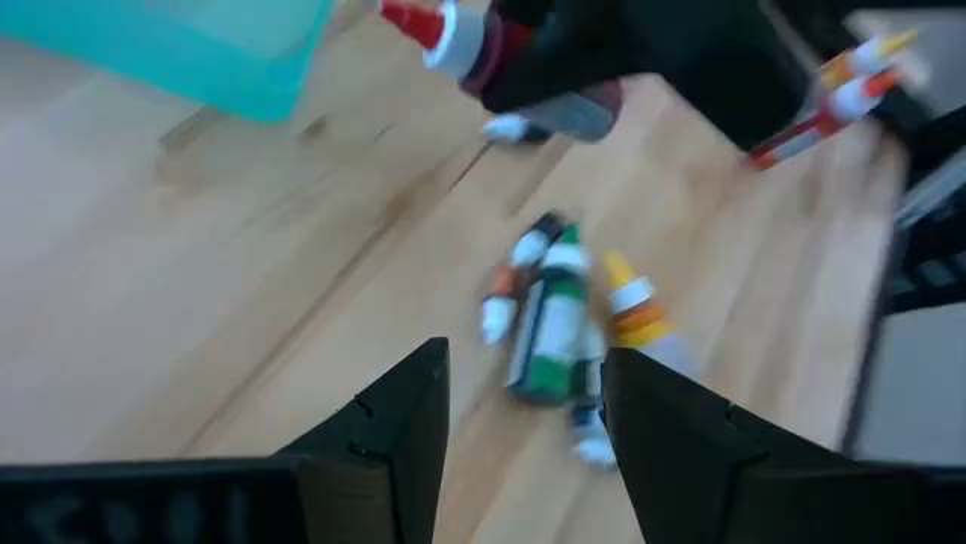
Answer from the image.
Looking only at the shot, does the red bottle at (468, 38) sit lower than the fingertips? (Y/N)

N.

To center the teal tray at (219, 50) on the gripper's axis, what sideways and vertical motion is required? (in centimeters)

Shift 13.4 cm left and 7.8 cm up.

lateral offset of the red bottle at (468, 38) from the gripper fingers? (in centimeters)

From here, 1.8 cm left.

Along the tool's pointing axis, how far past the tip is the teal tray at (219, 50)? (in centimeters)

About 14.8 cm along the axis.

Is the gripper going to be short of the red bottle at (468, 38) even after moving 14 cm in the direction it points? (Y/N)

N

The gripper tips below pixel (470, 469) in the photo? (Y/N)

N.

